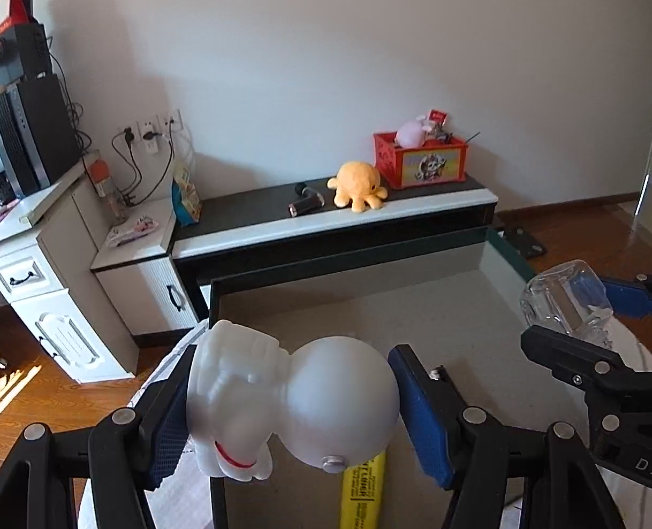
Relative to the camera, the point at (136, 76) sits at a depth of 90.9 cm.
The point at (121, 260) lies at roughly 91.7 cm from the camera.
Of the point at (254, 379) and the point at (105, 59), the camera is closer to the point at (254, 379).
